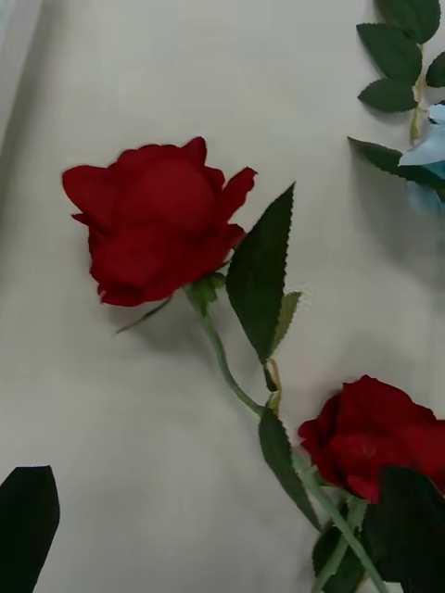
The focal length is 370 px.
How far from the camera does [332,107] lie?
0.258 meters

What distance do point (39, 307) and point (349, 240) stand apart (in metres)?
0.202

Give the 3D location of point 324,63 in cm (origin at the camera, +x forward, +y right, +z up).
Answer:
(25.8, 7.4, 16.7)

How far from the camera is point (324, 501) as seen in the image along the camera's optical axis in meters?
0.205

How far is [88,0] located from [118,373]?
215 mm

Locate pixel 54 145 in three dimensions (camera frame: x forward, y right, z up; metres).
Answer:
(0.197, -0.091, 0.082)

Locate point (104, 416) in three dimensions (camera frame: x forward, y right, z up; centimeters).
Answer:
(19.7, -6.3, -6.5)

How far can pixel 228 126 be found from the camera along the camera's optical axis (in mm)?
231

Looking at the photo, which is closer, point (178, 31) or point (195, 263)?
point (195, 263)

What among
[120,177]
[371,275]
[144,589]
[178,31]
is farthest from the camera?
[371,275]

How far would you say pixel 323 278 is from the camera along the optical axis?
246 mm

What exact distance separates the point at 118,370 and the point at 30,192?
0.349ft

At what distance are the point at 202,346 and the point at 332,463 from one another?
10.1cm

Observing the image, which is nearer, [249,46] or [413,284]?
[249,46]

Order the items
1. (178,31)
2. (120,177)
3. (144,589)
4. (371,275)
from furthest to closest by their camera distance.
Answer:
(371,275)
(178,31)
(144,589)
(120,177)

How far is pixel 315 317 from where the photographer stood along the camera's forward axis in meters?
0.242

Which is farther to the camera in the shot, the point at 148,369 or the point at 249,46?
the point at 249,46

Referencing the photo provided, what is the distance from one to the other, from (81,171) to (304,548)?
0.831 feet

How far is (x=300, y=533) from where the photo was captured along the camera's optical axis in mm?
230

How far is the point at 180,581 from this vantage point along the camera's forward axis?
0.670 ft

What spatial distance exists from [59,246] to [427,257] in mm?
259

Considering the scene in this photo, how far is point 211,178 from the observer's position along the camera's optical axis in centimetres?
16.2

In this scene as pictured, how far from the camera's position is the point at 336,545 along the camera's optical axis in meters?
0.228
